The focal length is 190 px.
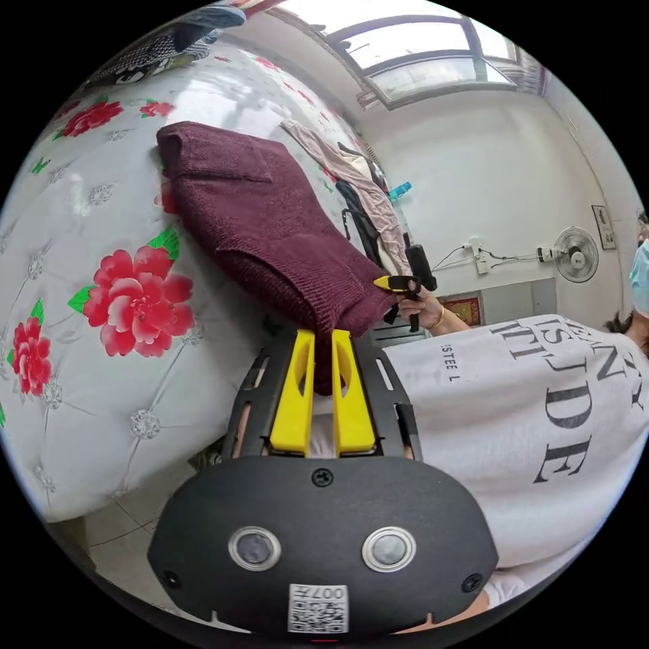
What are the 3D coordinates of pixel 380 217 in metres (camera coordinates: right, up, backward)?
(0.231, 0.492, -0.729)

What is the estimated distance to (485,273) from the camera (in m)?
1.351

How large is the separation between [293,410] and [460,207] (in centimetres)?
209.3

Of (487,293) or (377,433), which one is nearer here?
(377,433)

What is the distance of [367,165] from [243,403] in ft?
3.534

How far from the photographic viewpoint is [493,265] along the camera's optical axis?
1.281 metres

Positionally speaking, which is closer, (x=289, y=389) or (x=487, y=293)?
(x=289, y=389)

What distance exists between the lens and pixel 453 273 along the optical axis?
1.501 m

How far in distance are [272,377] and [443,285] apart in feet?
6.314

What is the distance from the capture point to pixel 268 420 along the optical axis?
0.217 feet

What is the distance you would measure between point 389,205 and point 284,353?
36.43 inches

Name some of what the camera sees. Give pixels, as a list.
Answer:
- flowered bed (101, 223)
- person (535, 412)
- burgundy skirt (270, 236)

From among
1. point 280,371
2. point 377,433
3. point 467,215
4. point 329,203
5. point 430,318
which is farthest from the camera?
point 467,215

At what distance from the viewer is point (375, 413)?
7.1 cm

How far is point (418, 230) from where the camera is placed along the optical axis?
5.107 feet

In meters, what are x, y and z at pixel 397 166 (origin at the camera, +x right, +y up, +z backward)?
(0.724, 1.694, -1.460)

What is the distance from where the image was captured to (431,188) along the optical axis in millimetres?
1369

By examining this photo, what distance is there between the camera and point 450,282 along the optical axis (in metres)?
1.544
